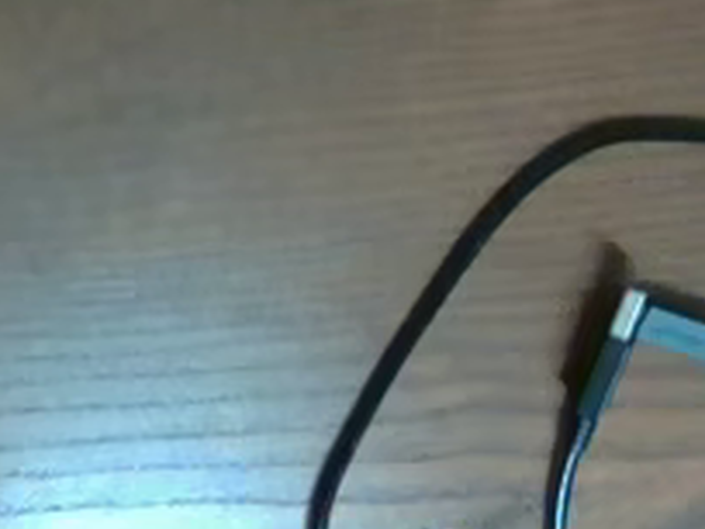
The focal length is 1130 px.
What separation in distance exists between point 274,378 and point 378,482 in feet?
0.124

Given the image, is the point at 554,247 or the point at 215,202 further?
the point at 554,247

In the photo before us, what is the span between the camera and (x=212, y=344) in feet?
0.896

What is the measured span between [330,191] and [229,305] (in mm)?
37

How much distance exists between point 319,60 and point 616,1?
0.250 feet

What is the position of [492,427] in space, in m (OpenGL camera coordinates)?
(0.033, -0.040, -0.295)

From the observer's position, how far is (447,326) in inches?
11.37

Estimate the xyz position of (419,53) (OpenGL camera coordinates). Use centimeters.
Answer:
(1.5, 5.1, -27.8)

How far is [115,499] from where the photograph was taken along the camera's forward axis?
0.271 meters

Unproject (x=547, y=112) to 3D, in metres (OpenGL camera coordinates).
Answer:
(0.046, 0.038, -0.289)

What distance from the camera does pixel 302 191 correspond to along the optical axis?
0.274m

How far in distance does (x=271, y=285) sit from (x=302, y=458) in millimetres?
44

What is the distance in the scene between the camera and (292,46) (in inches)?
10.60

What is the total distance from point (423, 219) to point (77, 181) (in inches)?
3.35

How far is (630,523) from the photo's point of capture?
1.012 feet

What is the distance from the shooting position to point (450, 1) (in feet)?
0.914

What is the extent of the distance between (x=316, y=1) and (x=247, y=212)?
5.3 centimetres

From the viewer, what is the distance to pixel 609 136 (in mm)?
294

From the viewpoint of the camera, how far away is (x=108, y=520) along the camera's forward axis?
0.271m

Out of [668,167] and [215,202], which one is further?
[668,167]
